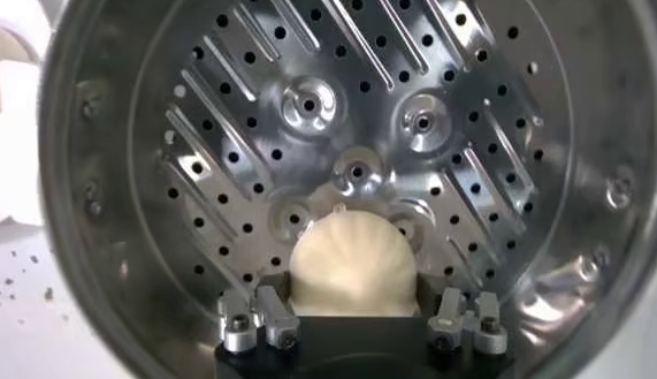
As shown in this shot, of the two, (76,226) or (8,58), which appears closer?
(76,226)

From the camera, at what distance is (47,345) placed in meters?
0.43

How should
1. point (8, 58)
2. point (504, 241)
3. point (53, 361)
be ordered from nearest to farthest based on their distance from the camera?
point (504, 241)
point (8, 58)
point (53, 361)

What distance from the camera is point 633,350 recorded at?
0.47 meters

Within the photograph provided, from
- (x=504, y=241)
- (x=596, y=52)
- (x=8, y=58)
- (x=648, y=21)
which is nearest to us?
(x=648, y=21)

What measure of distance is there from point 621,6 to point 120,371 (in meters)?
0.55

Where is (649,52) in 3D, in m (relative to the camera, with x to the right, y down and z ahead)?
(0.144, -0.062, 0.169)

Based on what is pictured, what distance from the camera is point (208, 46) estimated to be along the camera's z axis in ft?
0.74

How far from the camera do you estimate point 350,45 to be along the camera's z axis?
224mm

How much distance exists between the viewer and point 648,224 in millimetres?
190

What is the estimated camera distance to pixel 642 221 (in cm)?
19.2

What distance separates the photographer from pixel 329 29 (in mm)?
222

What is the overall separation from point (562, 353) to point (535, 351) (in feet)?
0.04

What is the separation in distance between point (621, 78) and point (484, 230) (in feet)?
0.37

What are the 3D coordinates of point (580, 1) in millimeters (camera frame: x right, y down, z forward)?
(126, -94, 188)

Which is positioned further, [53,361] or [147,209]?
[53,361]

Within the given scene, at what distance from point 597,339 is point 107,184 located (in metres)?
0.28

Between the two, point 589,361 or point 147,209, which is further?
point 147,209

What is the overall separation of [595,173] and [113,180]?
28.4cm

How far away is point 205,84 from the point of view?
9.07 inches

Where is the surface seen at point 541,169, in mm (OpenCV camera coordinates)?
(140, -13, 247)

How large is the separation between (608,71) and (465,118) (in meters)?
0.07

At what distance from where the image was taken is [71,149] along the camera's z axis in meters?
0.18
